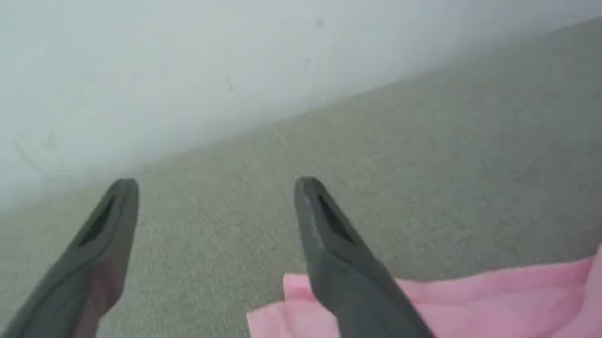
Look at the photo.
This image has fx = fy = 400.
From this vantage point, how far off is the spot at pixel (x=346, y=309)? No need to be exact.
Answer:
About 3 inches
Which of the two, the spot at pixel (x=154, y=249) or the spot at pixel (x=66, y=5), is further from the camera?
Answer:
The spot at pixel (x=66, y=5)
Compute the norm of the vector from the spot at pixel (x=60, y=86) to the spot at pixel (x=75, y=42). No need to be exact.
Answer:
About 2 inches
Between the spot at pixel (x=158, y=255) and the spot at pixel (x=60, y=86), which is nearer the lens?
Answer:
The spot at pixel (x=158, y=255)
Distance of the spot at pixel (x=120, y=246) from the lens? No need to be exact.
Answer:
About 3 inches
What's the depth of the spot at pixel (x=75, y=42) in this frame? No need to be exact.
Answer:
About 15 inches
Kindly provide the distance between the spot at pixel (x=154, y=249) and the spot at pixel (x=346, y=309). No need to be exact.
Answer:
About 10 inches
